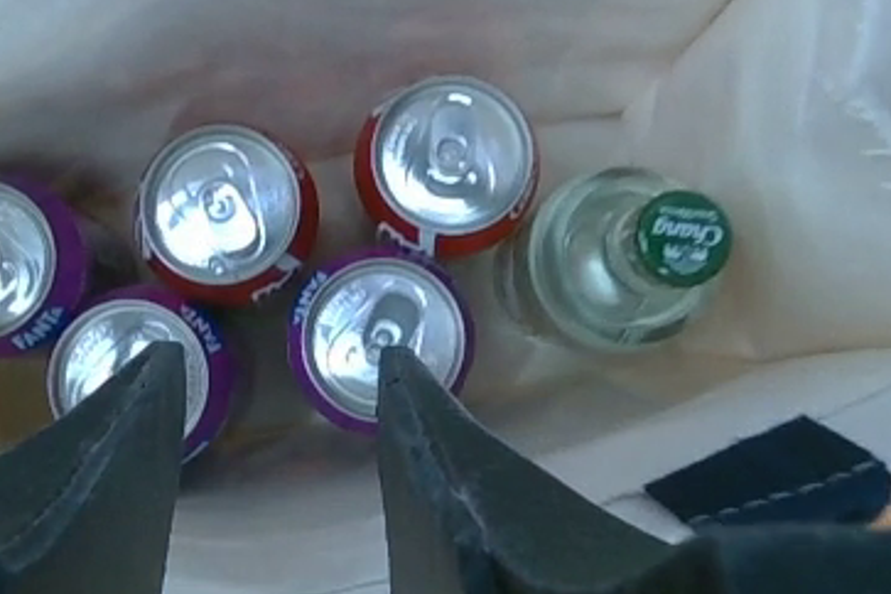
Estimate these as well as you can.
**Question:** Given the location of the red beverage can near 450,150, what camera-frame translation (left/right, up/down, forward/back) would bring the purple can near 371,300 to it? I need it in centimetres.
**Answer:** right: 2.7 cm, up: 5.0 cm and forward: 0.4 cm

**Question:** With fingers that open to 9 cm, is the red beverage can near 450,150 too wide for the gripper to close around it?
**Answer:** no

